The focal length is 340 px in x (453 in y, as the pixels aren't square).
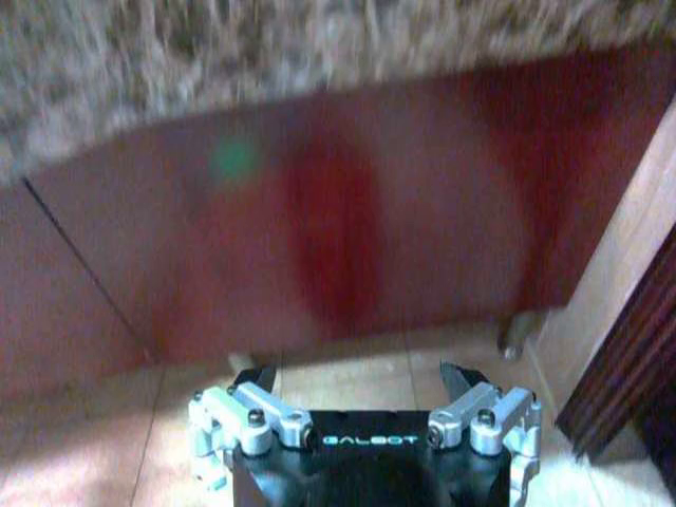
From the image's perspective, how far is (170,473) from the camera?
0.753m

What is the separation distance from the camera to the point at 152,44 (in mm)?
297

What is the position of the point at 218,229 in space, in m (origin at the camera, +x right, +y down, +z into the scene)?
(-0.171, -0.033, 0.483)

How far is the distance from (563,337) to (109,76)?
80.6 centimetres

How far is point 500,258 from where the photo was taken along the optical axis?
22.29 inches

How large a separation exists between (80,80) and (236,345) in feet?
1.357

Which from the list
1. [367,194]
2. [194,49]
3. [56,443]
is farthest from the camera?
[56,443]

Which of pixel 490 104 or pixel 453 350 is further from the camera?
pixel 453 350

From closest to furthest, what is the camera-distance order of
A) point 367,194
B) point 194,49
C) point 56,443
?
point 194,49
point 367,194
point 56,443

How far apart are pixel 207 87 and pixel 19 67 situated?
0.462 ft

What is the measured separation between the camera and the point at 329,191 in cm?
46.3

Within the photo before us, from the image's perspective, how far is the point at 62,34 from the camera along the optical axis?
0.906 feet

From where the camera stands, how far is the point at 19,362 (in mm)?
612

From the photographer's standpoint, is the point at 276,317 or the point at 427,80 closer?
the point at 427,80

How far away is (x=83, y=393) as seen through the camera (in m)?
0.889

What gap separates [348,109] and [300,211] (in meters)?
0.129

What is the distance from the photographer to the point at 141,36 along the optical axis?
0.956ft

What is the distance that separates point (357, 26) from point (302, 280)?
31.4 cm

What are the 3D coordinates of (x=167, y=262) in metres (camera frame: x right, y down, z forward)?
(-0.255, 0.002, 0.509)

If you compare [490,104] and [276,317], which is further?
[276,317]

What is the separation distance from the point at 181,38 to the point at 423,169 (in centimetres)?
30.0

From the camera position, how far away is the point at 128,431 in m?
0.817

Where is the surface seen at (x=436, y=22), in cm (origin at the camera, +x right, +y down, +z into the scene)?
(8.8, -16.2, 30.9)
